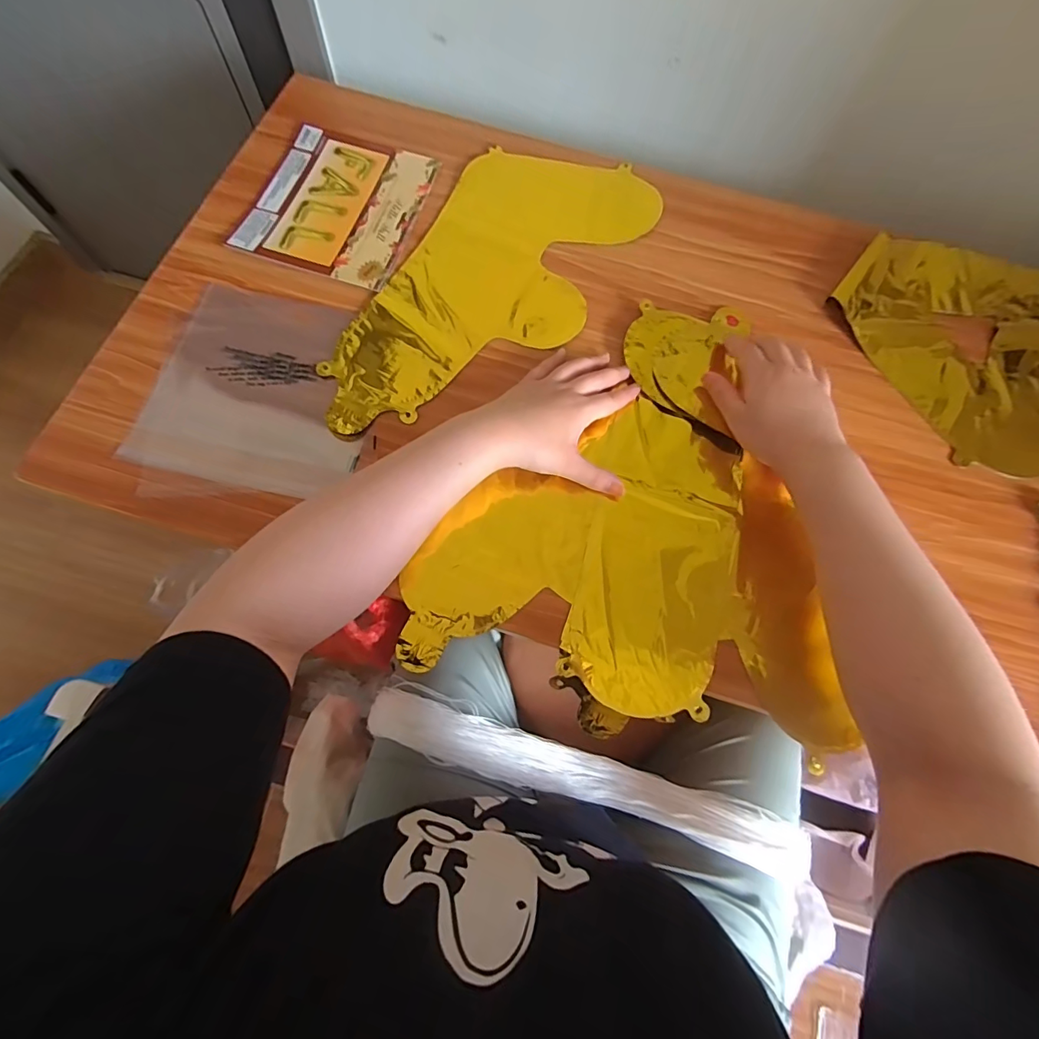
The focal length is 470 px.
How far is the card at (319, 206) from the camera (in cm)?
50.7
